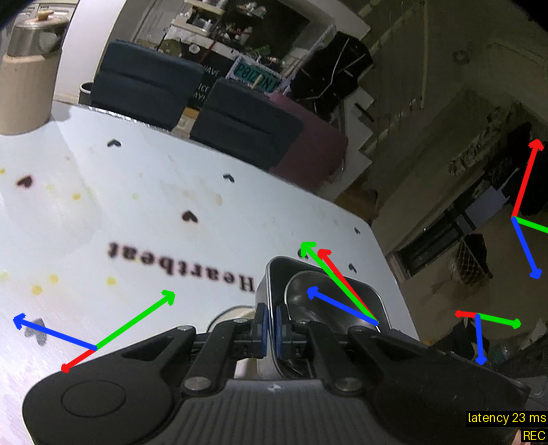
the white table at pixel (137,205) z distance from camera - 343 millimetres
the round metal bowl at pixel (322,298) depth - 194 millimetres
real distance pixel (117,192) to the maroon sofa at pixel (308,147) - 1798 millimetres
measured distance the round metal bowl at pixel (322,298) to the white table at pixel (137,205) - 304 millimetres
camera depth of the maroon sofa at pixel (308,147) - 1896 millimetres
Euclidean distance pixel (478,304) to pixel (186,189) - 2362 millimetres
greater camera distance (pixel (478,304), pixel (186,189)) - pixel (478,304)
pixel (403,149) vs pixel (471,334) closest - pixel (471,334)
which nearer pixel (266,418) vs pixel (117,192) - pixel (266,418)
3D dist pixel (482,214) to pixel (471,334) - 1284 millimetres
